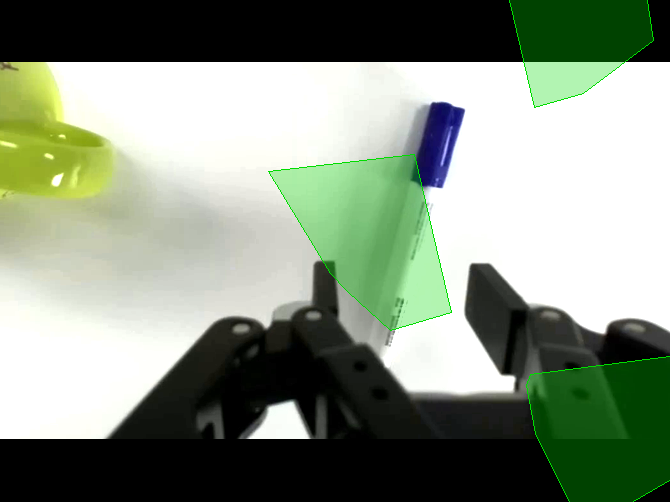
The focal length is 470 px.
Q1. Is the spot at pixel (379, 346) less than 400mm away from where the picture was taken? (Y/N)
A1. Y.

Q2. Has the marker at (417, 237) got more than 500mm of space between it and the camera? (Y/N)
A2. N.

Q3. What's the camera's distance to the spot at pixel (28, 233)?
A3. Roughly 214mm.

